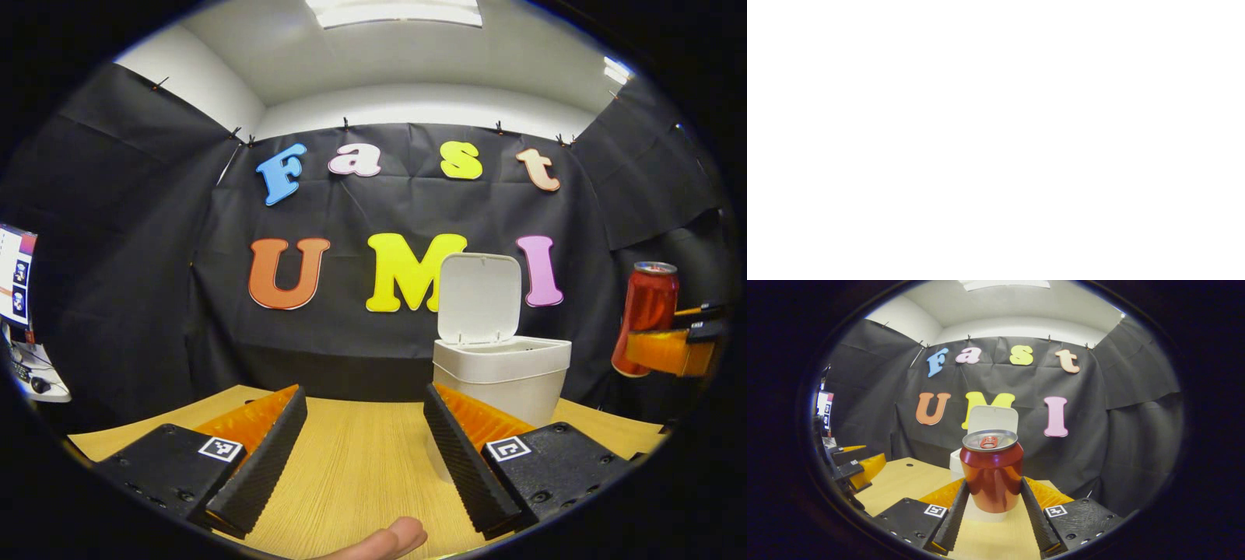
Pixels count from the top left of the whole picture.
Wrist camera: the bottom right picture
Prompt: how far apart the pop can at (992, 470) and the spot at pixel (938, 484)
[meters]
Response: I get 0.682 meters.

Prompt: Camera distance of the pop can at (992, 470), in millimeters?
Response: Estimated at 93 millimeters.

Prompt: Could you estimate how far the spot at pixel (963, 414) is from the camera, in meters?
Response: I'd say 0.863 meters.

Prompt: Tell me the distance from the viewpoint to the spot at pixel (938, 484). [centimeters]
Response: Looks like 57.3 centimeters.

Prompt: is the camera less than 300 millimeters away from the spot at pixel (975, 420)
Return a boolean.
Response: False

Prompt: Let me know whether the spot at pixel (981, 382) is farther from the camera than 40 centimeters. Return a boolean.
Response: True

